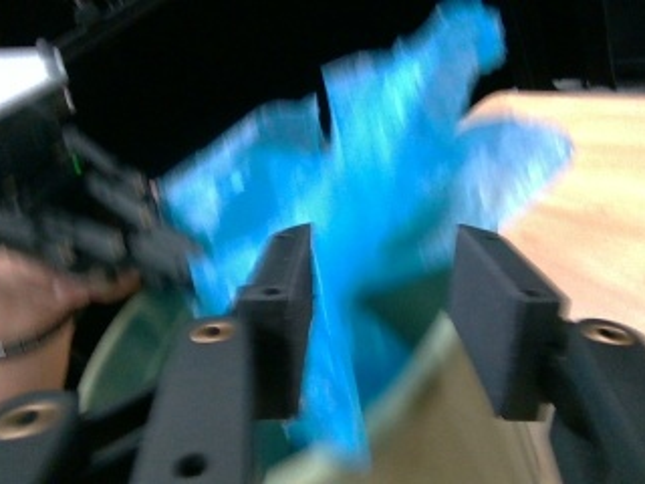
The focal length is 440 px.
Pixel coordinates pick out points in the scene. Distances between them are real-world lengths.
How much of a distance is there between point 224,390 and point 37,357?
1.187 feet

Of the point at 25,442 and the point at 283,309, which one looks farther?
the point at 283,309

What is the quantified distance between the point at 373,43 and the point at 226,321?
1386mm

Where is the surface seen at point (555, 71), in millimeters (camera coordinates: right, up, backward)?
(839, 614, -1536)

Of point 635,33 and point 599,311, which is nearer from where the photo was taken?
point 599,311

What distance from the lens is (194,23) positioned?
1.063m

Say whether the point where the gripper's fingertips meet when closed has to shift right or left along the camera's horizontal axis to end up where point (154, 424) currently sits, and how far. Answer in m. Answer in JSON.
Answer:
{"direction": "left", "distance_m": 0.033}

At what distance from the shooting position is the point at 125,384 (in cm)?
25.2

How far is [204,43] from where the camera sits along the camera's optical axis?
1.091 m

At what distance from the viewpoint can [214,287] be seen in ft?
0.660

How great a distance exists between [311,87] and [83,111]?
58.7 cm

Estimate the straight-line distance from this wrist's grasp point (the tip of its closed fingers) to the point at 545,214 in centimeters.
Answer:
39.0

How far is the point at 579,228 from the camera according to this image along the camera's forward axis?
40.0 centimetres

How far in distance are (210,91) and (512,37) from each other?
40.66 inches

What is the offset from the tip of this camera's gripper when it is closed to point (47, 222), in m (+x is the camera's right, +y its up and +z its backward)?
(-0.150, 0.016, -0.111)

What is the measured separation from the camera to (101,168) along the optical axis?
0.794 ft

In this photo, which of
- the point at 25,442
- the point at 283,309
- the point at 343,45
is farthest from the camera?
the point at 343,45

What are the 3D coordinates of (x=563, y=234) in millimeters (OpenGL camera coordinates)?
(228, 7, -405)

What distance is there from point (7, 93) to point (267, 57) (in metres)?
1.060

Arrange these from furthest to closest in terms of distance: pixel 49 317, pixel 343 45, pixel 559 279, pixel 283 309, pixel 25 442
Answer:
pixel 343 45 > pixel 559 279 > pixel 49 317 > pixel 283 309 > pixel 25 442

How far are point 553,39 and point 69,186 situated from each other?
1.711 m

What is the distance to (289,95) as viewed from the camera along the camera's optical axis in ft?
4.053

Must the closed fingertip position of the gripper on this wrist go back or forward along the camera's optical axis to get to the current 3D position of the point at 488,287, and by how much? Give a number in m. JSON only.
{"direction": "back", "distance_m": 0.030}

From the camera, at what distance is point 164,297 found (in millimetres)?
279

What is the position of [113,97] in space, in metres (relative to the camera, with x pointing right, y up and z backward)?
(-0.488, 0.338, -1.042)

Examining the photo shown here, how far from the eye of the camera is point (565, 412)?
2.61 inches

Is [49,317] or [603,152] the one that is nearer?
[49,317]
